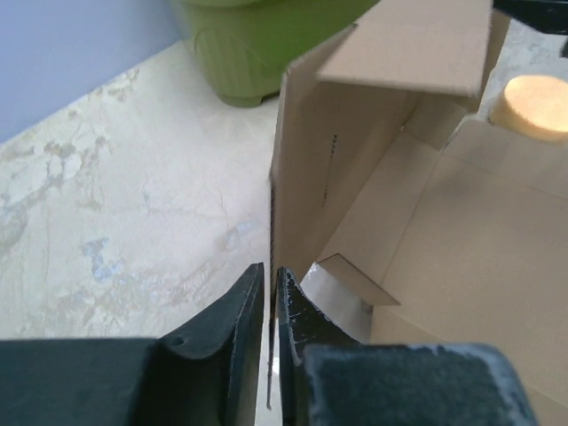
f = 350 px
**Question:** delta depth point (274, 121) vs point (374, 269)? Report lengths in centimeters.
**Answer:** 12

**Question:** delta depth point (149, 169) vs point (392, 243)? Report lengths in centimeters.
**Answer:** 7

**Question:** delta depth point (252, 46) vs point (380, 335)? Report lengths in centimeters.
**Answer:** 7

**Question:** what depth is point (161, 224) at
Report lengths in centimeters.
**Answer:** 40

**Question:** Estimate the true distance between point (374, 269) and point (161, 224). Report lengths in centimeters.
**Answer:** 25

